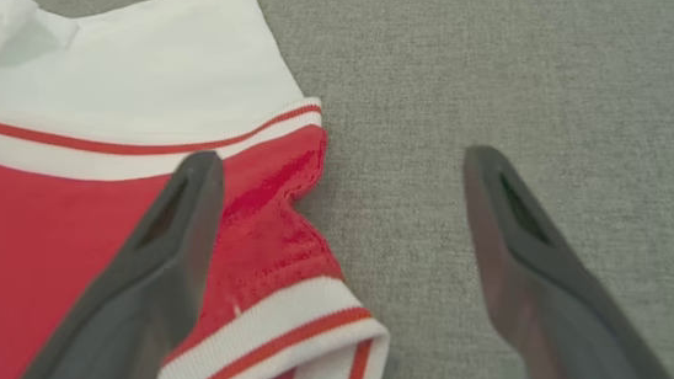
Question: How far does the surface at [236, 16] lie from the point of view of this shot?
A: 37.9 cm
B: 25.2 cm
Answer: B: 25.2 cm

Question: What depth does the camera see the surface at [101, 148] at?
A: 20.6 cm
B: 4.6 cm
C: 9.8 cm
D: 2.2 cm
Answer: A: 20.6 cm

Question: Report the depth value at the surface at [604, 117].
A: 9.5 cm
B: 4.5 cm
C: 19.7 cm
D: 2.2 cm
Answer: C: 19.7 cm

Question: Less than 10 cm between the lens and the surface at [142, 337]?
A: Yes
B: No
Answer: A: Yes

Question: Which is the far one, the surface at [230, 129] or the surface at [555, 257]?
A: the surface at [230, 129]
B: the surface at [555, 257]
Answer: A: the surface at [230, 129]

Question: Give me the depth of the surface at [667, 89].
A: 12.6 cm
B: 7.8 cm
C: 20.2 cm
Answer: C: 20.2 cm

